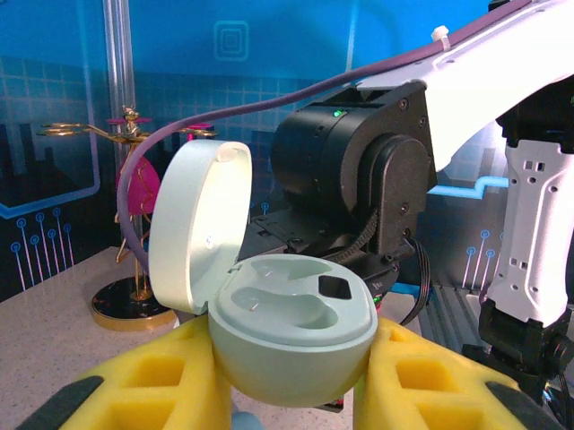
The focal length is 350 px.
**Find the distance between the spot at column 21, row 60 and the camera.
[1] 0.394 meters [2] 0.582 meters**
2

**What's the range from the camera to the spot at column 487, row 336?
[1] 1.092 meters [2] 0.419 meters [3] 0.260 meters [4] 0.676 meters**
2

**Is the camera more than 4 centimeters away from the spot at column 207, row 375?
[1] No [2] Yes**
2

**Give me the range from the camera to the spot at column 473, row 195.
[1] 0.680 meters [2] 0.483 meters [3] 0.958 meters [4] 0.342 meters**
1

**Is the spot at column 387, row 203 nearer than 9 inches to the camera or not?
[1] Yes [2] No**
1

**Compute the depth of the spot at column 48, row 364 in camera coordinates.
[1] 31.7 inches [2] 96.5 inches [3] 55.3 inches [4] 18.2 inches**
4

